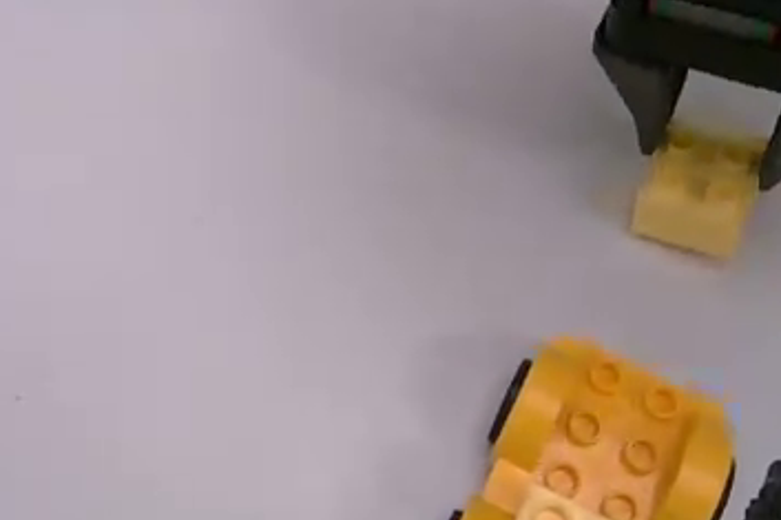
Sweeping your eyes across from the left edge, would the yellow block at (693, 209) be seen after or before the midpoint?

after

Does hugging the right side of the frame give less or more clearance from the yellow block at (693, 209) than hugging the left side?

less

